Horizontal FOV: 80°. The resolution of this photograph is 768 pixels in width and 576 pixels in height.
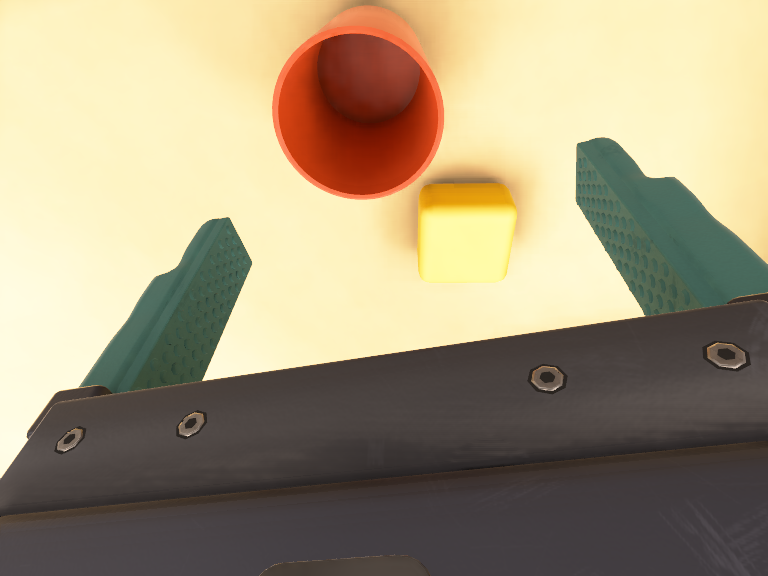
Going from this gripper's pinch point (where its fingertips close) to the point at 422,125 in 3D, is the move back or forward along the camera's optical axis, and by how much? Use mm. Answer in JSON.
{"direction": "forward", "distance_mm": 76}

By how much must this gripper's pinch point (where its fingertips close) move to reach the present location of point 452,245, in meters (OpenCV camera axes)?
(0.039, -0.001, 0.140)

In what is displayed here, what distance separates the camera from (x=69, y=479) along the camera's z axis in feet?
0.213

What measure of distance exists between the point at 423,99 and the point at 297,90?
64 millimetres

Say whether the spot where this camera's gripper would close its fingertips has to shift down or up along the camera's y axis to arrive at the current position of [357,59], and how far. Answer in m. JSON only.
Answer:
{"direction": "up", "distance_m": 0.099}

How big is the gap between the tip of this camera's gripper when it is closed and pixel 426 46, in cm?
15.2

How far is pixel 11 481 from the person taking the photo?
6.7 cm

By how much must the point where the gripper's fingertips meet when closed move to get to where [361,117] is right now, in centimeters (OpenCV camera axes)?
(-1.8, -7.5, 12.2)

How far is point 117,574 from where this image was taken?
51 millimetres

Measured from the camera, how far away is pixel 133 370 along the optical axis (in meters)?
0.102

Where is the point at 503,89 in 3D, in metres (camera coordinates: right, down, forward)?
(0.070, -0.116, 0.269)

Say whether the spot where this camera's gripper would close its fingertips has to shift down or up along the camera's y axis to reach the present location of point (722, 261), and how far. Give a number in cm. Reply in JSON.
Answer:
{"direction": "down", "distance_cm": 2.1}

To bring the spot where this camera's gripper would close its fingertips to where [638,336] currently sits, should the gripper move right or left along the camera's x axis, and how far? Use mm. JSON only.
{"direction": "right", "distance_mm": 29}

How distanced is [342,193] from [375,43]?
0.095 meters

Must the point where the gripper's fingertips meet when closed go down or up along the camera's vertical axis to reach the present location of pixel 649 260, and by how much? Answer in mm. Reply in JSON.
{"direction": "down", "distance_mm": 20}

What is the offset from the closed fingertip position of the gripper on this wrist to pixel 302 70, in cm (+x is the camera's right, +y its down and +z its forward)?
(-4.3, -7.8, 6.9)

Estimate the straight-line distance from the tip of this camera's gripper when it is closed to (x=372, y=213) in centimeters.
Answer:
17.5

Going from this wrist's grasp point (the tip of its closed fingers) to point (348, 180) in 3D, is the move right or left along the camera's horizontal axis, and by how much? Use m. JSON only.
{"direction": "left", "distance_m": 0.022}

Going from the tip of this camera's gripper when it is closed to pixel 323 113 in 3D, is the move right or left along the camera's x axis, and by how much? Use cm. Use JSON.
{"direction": "left", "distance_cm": 3.8}

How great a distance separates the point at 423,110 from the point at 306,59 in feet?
0.201
